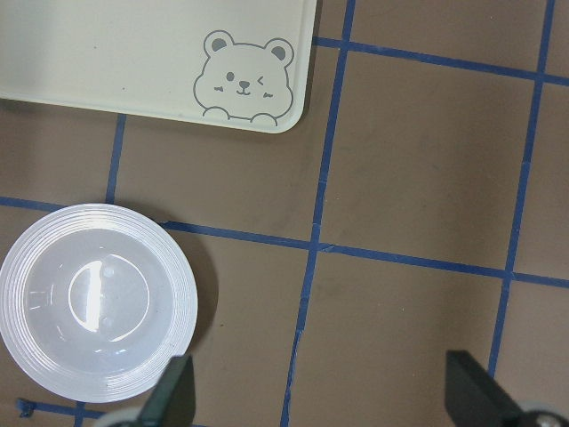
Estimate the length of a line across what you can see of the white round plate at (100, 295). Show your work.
True span ≈ 22.5 cm
Edge pixels: (98, 204), (98, 401)
Span in the image = 401 − 204 = 197 px
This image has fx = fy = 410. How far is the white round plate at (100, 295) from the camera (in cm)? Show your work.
Depth = focal length × true span ÷ span in the image = 410 × 22.5 ÷ 197 = 46.8 cm
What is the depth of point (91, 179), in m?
0.48
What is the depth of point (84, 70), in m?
0.48
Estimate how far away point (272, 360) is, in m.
0.50
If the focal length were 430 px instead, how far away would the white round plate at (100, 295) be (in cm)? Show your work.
Depth = focal length × true span ÷ span in the image = 430 × 22.5 ÷ 197 = 49.1 cm
